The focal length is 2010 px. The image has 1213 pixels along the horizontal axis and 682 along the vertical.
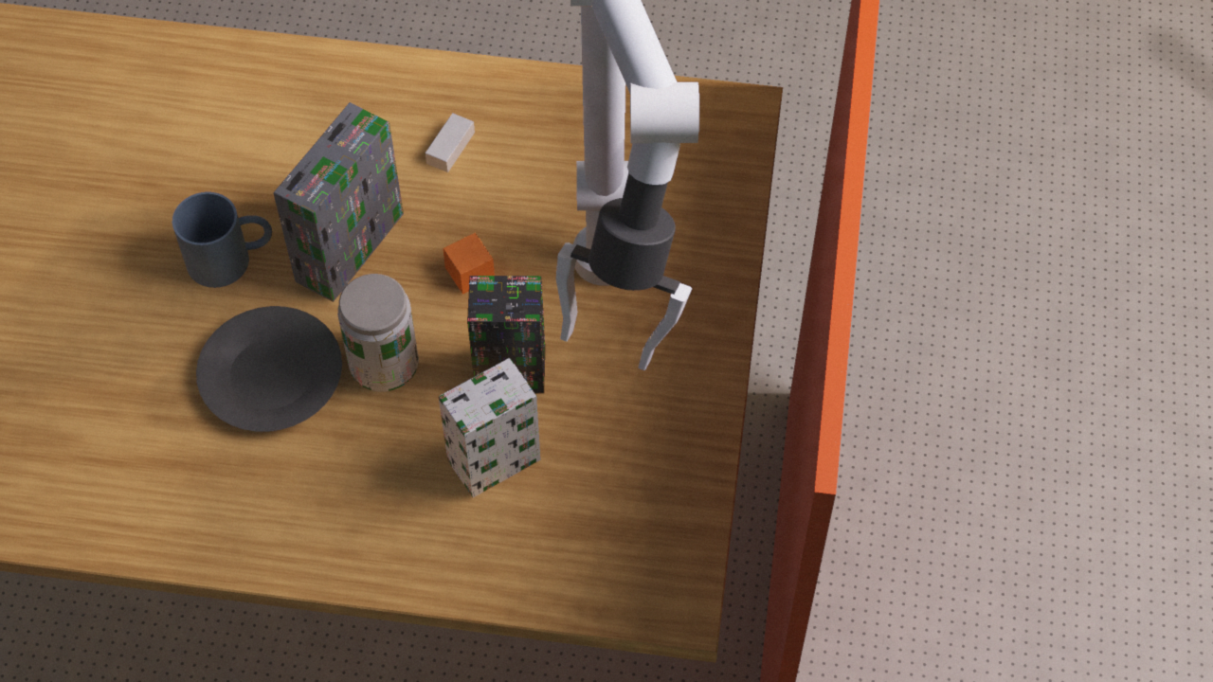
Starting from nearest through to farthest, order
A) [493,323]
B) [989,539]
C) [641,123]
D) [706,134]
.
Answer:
1. [641,123]
2. [493,323]
3. [706,134]
4. [989,539]

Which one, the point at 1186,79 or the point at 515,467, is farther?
the point at 1186,79

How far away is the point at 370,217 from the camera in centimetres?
249.6

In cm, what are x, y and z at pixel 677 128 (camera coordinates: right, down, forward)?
(6.8, -20.5, 193.5)

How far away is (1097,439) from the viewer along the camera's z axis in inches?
132.30

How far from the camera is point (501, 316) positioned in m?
2.308

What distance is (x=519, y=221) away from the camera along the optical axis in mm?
2580

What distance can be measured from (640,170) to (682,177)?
0.640 metres

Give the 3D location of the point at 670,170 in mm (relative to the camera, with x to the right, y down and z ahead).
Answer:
(63, -169, 1985)

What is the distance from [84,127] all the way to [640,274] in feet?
3.204

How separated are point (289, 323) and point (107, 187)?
33.4 centimetres

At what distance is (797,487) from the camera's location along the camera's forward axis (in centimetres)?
241.1

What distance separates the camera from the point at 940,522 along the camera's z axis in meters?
3.282

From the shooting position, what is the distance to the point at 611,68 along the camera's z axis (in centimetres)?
209.7

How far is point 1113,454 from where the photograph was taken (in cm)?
334.7

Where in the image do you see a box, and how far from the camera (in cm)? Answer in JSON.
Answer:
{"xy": [508, 325], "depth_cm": 231.2}

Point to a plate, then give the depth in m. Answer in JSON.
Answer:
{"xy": [269, 368], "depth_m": 2.462}

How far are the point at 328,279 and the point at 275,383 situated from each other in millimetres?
142

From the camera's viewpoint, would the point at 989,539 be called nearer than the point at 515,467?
No
